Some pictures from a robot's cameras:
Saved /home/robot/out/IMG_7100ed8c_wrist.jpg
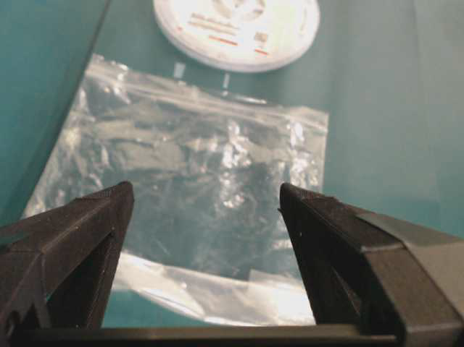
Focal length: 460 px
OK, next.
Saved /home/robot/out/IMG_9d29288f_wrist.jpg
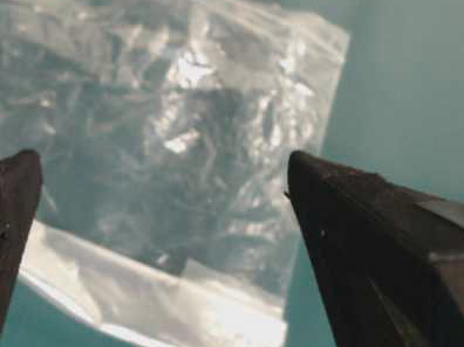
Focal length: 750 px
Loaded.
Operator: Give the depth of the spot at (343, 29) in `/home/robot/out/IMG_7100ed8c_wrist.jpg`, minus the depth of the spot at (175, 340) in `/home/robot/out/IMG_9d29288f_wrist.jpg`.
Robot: 0.185 metres
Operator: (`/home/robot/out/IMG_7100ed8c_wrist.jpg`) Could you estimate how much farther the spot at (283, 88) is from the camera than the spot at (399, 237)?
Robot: approximately 0.372 metres
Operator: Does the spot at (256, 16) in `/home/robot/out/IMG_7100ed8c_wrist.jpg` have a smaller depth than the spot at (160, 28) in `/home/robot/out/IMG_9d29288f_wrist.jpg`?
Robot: no
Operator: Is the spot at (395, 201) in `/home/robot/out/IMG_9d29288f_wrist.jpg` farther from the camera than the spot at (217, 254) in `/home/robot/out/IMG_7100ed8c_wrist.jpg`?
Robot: no
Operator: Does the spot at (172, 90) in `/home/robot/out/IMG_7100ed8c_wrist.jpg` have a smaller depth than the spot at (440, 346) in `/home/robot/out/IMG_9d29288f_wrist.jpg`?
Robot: no
